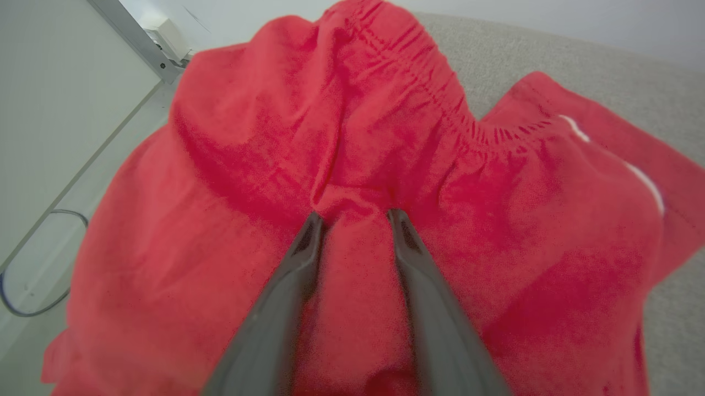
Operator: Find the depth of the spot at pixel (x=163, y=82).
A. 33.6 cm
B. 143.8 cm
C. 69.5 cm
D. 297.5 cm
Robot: C. 69.5 cm
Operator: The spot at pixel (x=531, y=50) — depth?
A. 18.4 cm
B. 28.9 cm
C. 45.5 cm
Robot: A. 18.4 cm
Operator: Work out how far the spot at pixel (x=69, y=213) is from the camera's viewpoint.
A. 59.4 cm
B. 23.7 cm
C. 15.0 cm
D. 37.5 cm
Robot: A. 59.4 cm
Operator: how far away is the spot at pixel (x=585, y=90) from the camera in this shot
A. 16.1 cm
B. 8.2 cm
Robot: A. 16.1 cm
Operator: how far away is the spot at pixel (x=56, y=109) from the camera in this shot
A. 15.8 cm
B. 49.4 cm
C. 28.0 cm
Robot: B. 49.4 cm
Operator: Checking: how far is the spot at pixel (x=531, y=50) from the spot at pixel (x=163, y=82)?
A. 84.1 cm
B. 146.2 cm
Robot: A. 84.1 cm
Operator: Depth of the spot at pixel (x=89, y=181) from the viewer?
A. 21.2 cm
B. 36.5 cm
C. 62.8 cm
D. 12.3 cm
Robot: C. 62.8 cm
